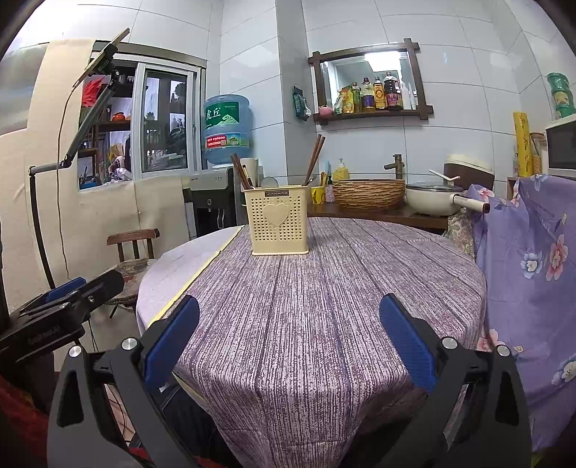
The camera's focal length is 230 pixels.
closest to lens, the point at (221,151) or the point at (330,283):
The point at (330,283)
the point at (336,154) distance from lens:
1.378 m
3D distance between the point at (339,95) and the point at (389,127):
0.368 m
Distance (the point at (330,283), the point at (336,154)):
1.200 m
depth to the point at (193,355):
0.209 m
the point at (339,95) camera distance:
1.198 m
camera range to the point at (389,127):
1.152 m
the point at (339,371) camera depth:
0.182 m
